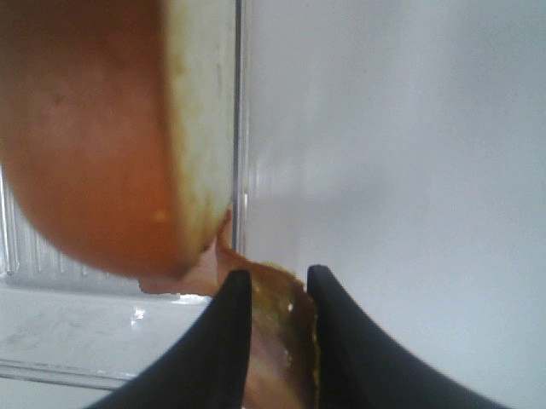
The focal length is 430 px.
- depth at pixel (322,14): 17 cm
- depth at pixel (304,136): 18 cm
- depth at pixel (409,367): 7 cm
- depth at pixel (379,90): 17 cm
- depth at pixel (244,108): 18 cm
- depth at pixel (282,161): 18 cm
